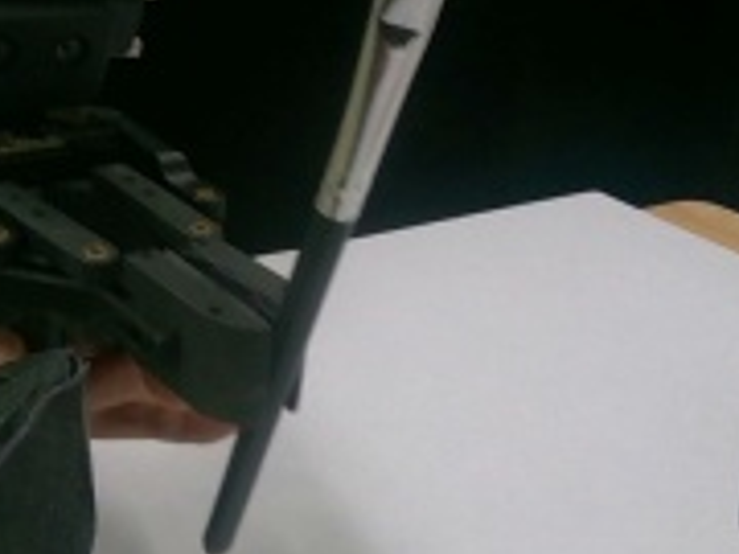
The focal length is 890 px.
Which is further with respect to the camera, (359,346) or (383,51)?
(359,346)

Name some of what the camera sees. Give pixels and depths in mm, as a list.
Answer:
- brush (338, 199): 151 mm

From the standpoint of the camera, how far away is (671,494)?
1.152 feet

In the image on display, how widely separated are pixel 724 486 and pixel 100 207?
0.876 ft

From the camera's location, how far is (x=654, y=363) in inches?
17.72

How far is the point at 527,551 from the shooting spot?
1.055ft

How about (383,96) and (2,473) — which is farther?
(383,96)

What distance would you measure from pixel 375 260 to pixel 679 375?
0.218 meters

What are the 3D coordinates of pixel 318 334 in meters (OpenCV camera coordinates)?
(-0.028, 0.032, 0.487)

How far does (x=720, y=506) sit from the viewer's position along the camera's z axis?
34.3 cm

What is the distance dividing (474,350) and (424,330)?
3.6 centimetres

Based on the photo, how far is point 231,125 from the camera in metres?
1.014

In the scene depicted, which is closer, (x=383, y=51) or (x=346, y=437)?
(x=383, y=51)

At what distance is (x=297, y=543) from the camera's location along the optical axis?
328 mm

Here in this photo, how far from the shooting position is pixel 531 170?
130.1 cm

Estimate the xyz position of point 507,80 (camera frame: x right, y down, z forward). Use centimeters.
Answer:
(18.3, -26.1, 121.9)

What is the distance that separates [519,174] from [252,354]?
1.154 m

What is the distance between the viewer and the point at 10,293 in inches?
7.49
